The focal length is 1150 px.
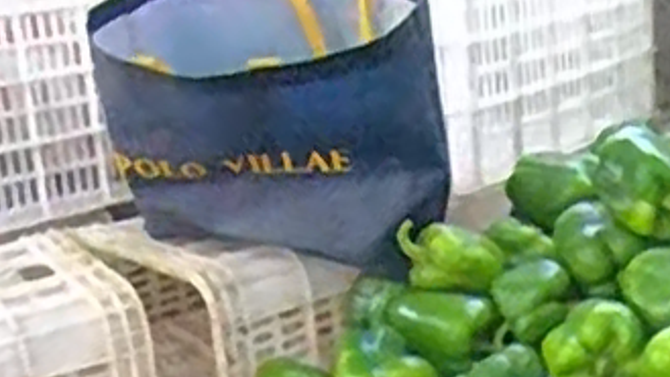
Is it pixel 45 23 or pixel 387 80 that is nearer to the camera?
pixel 387 80

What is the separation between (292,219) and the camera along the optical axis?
1.199 m

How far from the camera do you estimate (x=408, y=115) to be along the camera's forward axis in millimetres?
1121

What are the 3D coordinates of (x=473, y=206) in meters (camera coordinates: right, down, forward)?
(0.163, 0.022, 1.348)

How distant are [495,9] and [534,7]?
0.280 ft

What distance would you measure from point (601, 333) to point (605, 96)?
0.615 m

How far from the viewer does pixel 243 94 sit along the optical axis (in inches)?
43.13

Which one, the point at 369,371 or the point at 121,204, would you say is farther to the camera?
the point at 121,204

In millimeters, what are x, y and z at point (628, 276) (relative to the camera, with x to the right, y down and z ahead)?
(263, 79, 1026)

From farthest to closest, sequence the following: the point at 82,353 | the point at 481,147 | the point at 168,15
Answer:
the point at 481,147 → the point at 168,15 → the point at 82,353

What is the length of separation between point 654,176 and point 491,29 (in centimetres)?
33.4

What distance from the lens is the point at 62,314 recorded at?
1084 mm

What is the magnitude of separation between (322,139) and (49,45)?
1.362 ft

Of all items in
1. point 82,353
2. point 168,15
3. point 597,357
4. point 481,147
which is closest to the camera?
point 597,357

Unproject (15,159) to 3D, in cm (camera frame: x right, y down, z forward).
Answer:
(-38.1, -3.4, 138.1)

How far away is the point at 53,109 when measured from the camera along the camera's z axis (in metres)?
1.400

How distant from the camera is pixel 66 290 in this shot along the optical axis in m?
1.138

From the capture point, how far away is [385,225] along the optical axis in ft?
3.865

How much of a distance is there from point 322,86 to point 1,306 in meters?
0.373

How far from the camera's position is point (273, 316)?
116.6 centimetres

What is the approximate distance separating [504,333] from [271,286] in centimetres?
23.7

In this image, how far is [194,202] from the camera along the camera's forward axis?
1202mm
